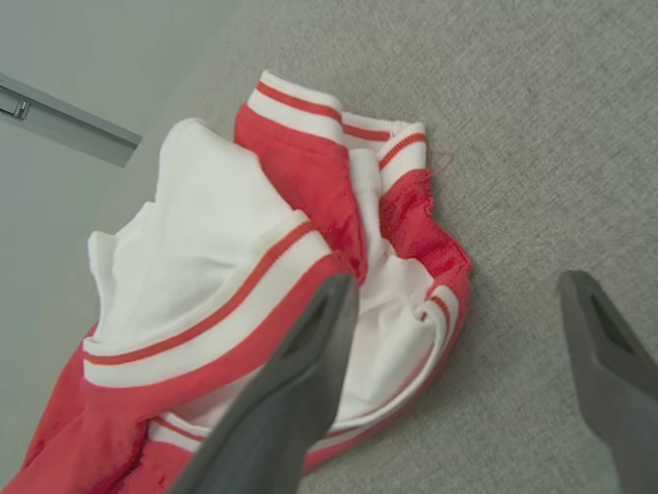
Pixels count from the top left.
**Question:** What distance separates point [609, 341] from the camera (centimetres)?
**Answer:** Approximately 7.8 centimetres.

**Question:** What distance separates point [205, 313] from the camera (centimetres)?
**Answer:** Approximately 17.2 centimetres.

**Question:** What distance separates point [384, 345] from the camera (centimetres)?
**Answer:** Approximately 12.9 centimetres.

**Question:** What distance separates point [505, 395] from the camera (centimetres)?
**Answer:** Approximately 13.4 centimetres.

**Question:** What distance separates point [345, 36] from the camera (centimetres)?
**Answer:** Approximately 22.1 centimetres.

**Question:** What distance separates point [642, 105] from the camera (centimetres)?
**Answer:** Approximately 11.6 centimetres.

